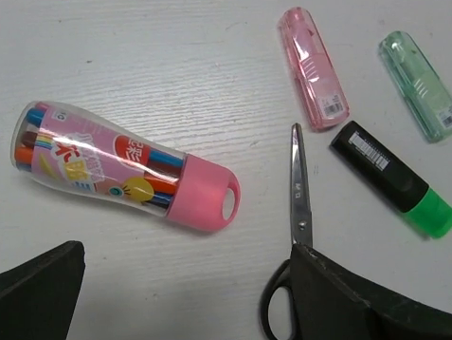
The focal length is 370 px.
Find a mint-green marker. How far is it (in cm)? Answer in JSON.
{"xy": [438, 115], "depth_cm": 26.5}
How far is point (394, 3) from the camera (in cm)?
27.4
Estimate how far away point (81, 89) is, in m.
0.24
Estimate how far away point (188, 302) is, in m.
0.26
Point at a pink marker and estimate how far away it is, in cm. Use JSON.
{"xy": [322, 94], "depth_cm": 25.5}
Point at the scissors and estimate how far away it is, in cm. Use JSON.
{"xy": [301, 224], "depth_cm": 26.2}
